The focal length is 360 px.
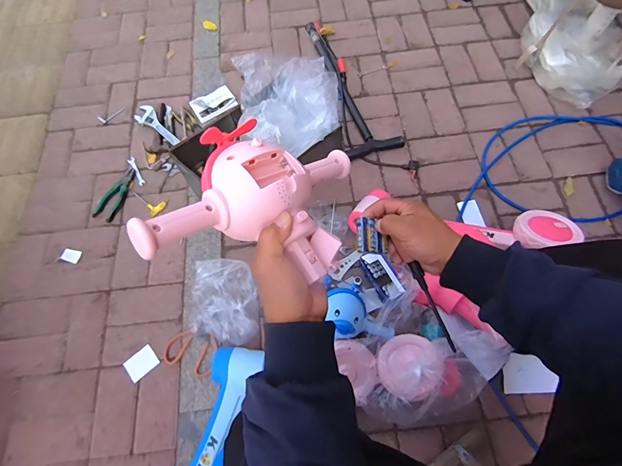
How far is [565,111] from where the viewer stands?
1158 mm

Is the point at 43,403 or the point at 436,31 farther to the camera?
the point at 436,31

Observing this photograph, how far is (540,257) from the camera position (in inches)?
15.99

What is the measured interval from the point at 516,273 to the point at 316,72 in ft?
2.640

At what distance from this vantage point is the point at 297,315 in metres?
0.359

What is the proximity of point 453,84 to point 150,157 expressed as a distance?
1.037 meters

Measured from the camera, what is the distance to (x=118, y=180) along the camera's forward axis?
1112 mm

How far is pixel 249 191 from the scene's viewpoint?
0.359 m

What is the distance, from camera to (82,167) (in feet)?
3.738

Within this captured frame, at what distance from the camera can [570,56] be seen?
1.125 meters

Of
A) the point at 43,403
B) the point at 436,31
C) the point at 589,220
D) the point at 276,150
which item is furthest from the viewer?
the point at 436,31

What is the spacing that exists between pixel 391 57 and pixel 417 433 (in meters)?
1.182

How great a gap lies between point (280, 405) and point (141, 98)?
4.109 feet

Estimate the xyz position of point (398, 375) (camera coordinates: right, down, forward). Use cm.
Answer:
(18.1, 29.7, 75.0)

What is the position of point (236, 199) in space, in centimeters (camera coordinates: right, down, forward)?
(-7.4, -3.4, 36.1)

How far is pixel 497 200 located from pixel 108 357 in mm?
1131

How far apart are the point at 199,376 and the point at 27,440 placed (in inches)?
16.10

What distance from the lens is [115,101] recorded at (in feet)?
4.076

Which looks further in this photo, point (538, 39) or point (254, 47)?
point (254, 47)

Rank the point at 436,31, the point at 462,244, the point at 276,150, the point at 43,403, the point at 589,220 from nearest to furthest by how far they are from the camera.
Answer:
1. the point at 276,150
2. the point at 462,244
3. the point at 43,403
4. the point at 589,220
5. the point at 436,31

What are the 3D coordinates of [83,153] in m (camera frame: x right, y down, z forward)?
(-0.734, -0.257, 1.167)

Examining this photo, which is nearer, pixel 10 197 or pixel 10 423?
pixel 10 423

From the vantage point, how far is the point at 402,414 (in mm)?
733
